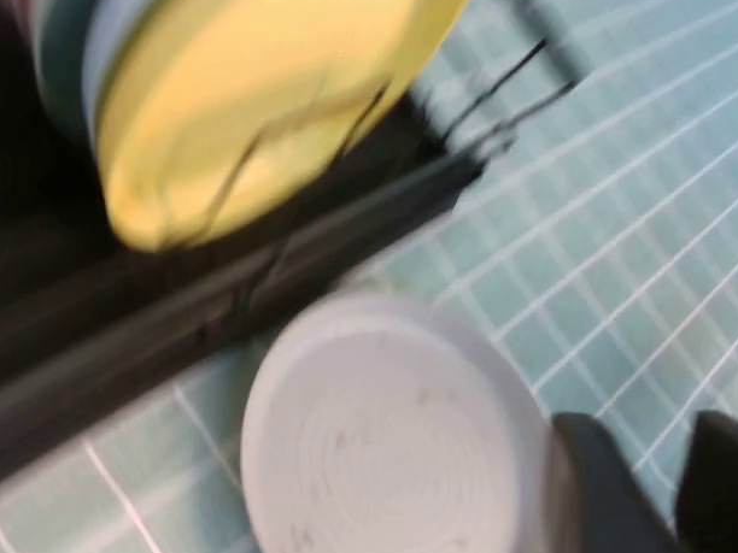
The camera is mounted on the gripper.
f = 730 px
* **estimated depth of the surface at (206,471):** 335 millimeters
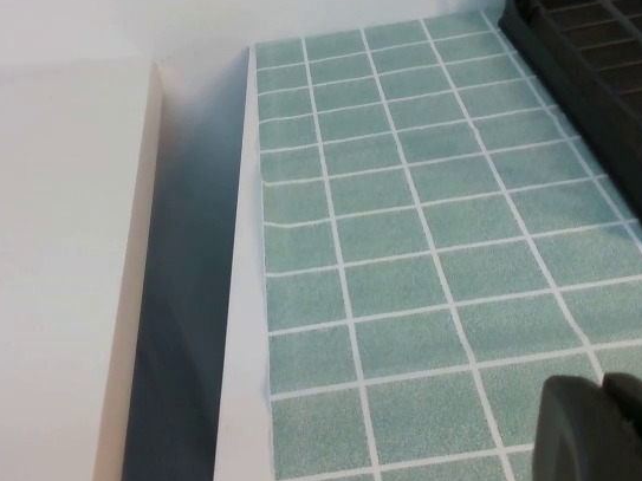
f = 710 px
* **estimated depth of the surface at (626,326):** 367 millimeters
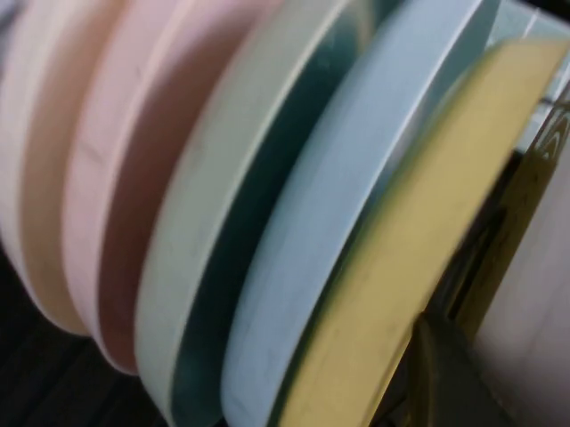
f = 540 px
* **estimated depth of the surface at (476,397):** 81 millimeters
